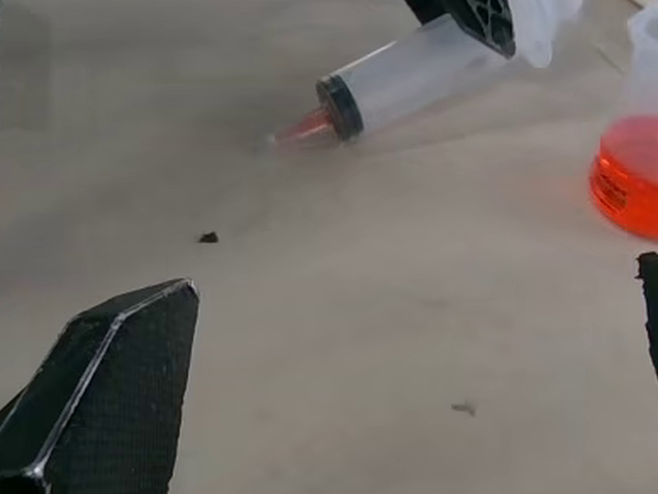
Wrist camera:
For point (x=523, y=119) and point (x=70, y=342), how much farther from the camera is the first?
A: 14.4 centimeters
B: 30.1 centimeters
B
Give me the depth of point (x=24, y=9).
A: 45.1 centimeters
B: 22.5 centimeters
A
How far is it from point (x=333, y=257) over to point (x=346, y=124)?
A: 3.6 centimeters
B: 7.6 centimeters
B
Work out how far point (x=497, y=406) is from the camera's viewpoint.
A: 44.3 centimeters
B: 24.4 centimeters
B
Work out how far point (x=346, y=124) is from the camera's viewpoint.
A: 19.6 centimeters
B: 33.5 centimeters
B
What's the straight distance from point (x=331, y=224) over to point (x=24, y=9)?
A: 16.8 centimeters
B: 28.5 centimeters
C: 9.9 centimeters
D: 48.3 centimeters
B
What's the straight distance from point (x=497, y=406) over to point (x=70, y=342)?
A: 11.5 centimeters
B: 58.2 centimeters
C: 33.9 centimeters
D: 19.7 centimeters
D
